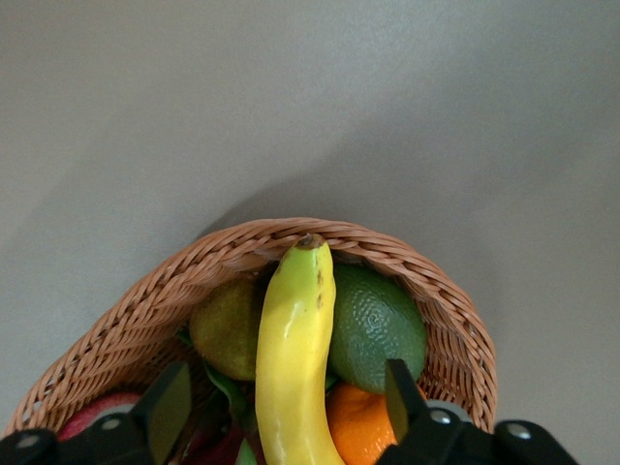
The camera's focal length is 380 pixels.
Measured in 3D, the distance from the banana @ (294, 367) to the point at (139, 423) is 9.3cm.
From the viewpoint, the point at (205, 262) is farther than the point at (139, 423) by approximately 9.0cm.
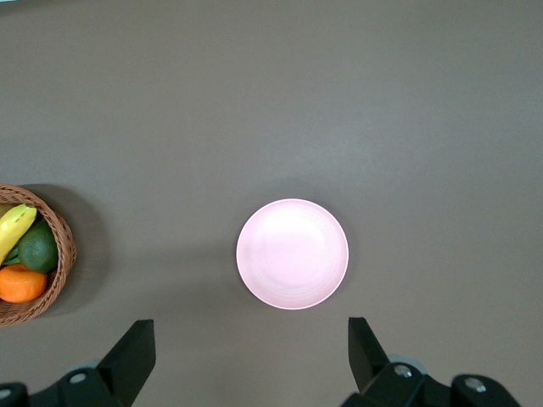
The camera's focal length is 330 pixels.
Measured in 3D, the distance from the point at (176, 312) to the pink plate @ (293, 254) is 24.7cm.
